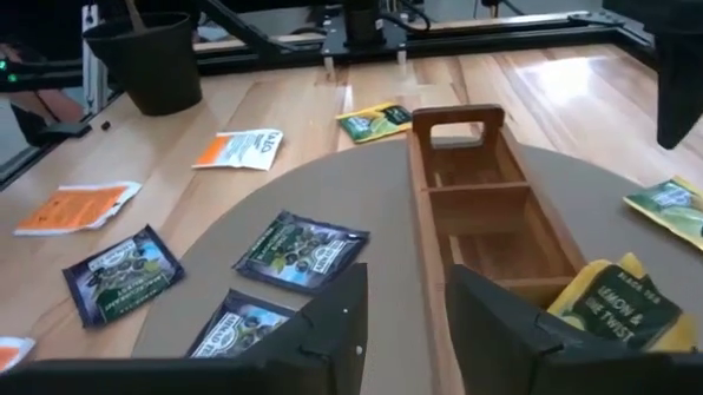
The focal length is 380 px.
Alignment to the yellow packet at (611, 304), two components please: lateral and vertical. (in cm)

Right: 8.3cm, down: 3.1cm.

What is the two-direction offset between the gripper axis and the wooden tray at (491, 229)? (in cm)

Right: 6.7cm, down: 4.5cm.

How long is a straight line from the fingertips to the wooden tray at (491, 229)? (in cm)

About 16.3cm.

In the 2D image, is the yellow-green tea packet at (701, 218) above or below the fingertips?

Above.

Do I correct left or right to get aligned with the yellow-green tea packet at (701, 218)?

Right.

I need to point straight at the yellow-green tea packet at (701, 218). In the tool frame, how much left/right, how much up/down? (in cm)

Right: 21.5cm, down: 4.0cm.

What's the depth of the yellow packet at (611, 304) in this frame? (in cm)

About 15.0cm.

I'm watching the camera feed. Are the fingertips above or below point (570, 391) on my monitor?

Above.

